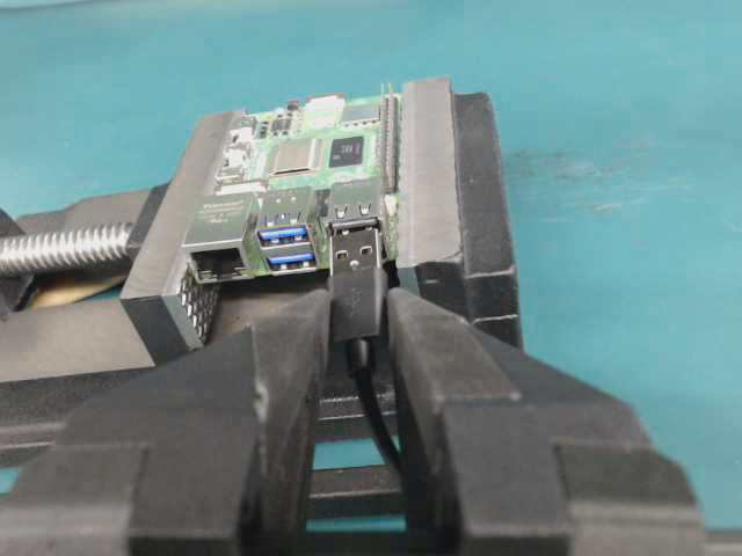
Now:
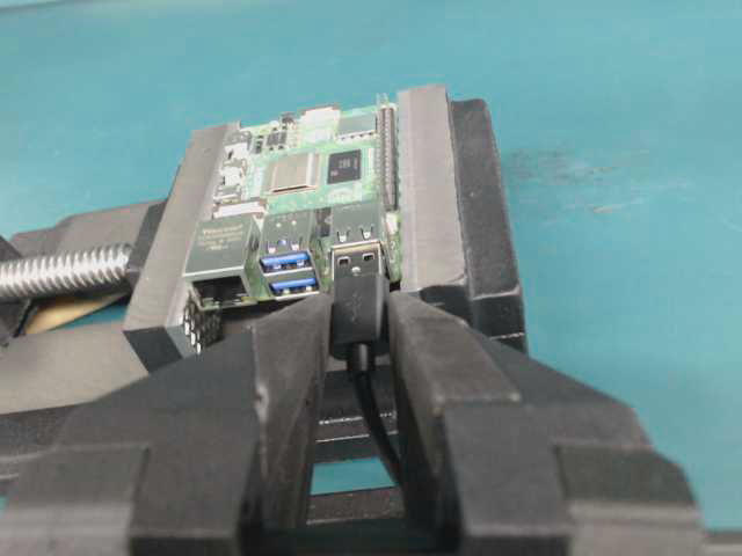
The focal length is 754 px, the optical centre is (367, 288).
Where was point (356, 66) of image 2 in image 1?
[364, 68]
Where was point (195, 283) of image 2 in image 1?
[194, 254]
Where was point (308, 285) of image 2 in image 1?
[306, 260]
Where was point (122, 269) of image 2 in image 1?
[123, 247]
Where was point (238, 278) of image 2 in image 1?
[236, 251]
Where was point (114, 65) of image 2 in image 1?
[125, 62]
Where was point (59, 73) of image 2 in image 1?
[71, 68]
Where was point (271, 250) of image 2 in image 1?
[270, 224]
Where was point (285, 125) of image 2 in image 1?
[290, 112]
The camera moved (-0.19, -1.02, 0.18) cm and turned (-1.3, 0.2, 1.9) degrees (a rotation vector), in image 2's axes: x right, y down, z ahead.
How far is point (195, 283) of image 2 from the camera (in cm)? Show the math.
Same point in image 1: (194, 254)
Lens distortion: small
Corrected for the turn = (194, 254) rotated by (1.3, -0.2, -1.9) degrees = (190, 243)
Shift in y = 243 - 283 = -40 px
Pixels from centre = 243 - 288 = -45 px
Depth = (focal length * move down - pixels from centre * move ahead) / shift = (754 * (-1.02) - (-45) * 0.18) / (-40) = (-769.08 - (-8.1)) / (-40) = -760.98 / (-40) = 19.0 cm
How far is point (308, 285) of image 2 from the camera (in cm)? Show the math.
Same point in image 1: (306, 260)
Lens distortion: small
Corrected for the turn = (306, 260) rotated by (1.3, -0.2, -1.9) degrees = (302, 245)
Shift in y = 245 - 285 = -40 px
Pixels from centre = 245 - 288 = -43 px
Depth = (focal length * move down - pixels from centre * move ahead) / shift = (754 * (-1.02) - (-43) * 0.18) / (-40) = (-769.08 - (-7.74)) / (-40) = -761.34 / (-40) = 19.0 cm
